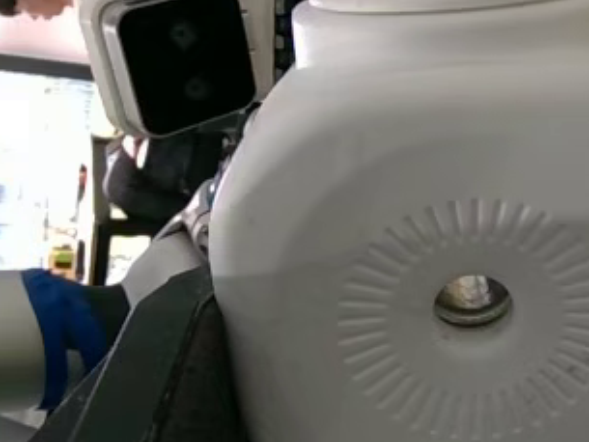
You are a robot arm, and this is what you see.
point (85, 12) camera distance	25.5 centimetres
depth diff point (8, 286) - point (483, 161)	29.1 centimetres
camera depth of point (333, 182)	7.7 centimetres
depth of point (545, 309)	8.0 centimetres
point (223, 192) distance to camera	8.2 centimetres
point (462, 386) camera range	8.5 centimetres
